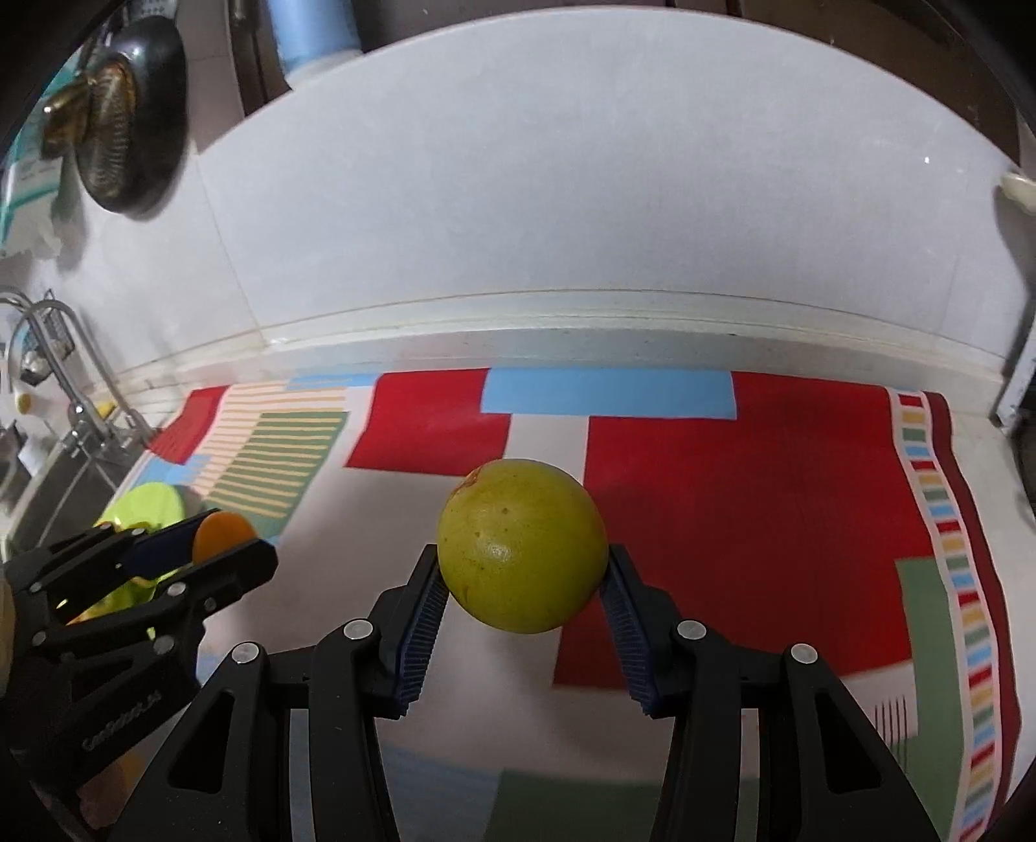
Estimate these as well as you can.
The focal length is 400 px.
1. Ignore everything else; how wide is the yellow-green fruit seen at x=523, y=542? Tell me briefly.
The width across the yellow-green fruit seen at x=523, y=542 works out to 4.3 cm.
